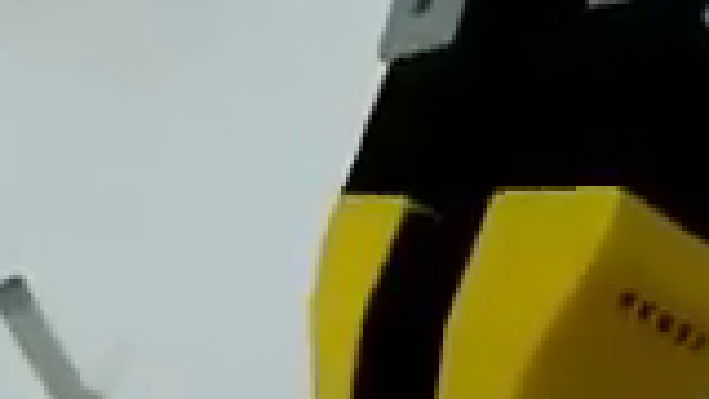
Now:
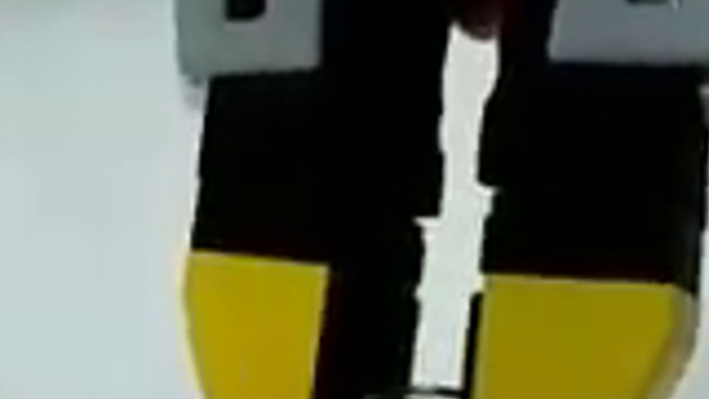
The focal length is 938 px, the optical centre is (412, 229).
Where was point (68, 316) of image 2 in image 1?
[118, 218]
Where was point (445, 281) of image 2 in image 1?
hidden
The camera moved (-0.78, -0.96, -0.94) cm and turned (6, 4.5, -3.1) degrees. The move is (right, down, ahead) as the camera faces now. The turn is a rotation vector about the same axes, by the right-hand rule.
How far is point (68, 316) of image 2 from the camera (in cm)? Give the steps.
Same point in image 1: (118, 218)
Lens distortion: too large to triangulate
Depth by eye ≈ 36.6 cm
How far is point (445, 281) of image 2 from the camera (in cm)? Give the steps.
Same point in image 1: hidden, so can't triangulate
Depth by eye ≈ 37.0 cm
